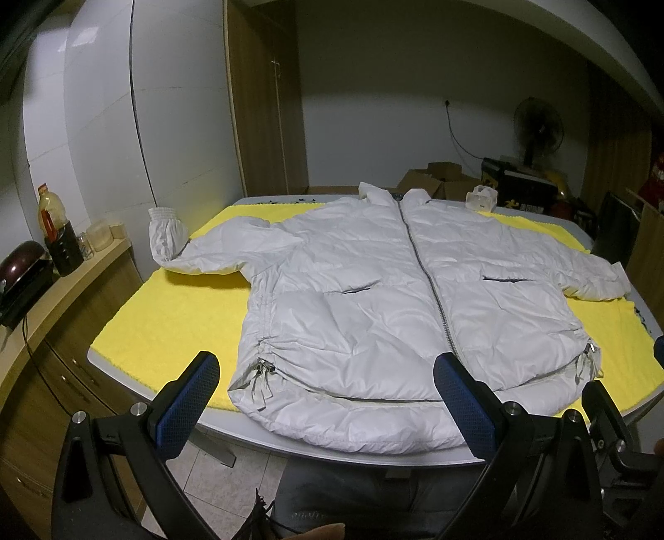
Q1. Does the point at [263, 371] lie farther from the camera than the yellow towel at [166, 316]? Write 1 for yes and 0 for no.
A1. 0

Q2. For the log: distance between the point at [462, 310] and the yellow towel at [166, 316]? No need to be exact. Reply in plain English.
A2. Straight-line distance, the point at [462, 310] to the yellow towel at [166, 316]: 52 cm.

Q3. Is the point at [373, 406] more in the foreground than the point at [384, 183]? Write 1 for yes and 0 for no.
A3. 1

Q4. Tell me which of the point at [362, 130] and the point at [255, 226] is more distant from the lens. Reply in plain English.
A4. As for the point at [362, 130] and the point at [255, 226], the farther away is the point at [362, 130].

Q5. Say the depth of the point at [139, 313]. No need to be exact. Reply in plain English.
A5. From the viewpoint of this photo, the point at [139, 313] is 42 cm away.

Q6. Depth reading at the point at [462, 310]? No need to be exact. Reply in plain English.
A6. The camera is separated from the point at [462, 310] by 35 cm.

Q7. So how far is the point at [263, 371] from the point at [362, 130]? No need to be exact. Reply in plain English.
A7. The actual distance between the point at [263, 371] and the point at [362, 130] is close to 202 cm.

